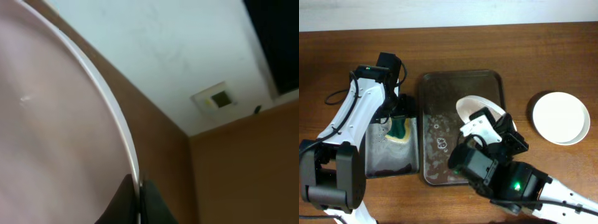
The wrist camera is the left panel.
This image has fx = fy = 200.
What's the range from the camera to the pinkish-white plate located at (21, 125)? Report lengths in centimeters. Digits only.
11.6
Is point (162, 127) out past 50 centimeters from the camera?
Yes
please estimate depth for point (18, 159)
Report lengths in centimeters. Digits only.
12.2
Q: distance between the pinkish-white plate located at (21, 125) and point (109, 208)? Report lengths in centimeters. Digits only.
8.7
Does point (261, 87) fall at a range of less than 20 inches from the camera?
No
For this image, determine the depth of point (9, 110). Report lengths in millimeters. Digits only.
116
